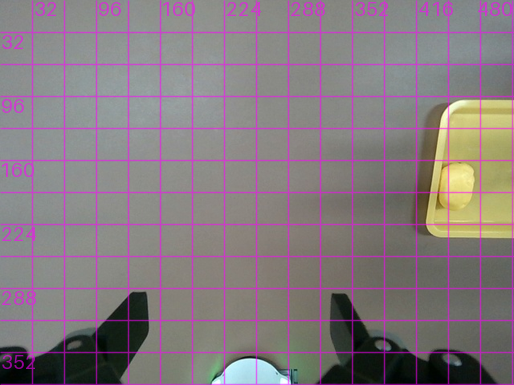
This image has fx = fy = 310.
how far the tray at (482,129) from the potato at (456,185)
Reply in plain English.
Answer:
roughly 12.2 cm
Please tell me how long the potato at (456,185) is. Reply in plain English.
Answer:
It's 9.1 cm long.
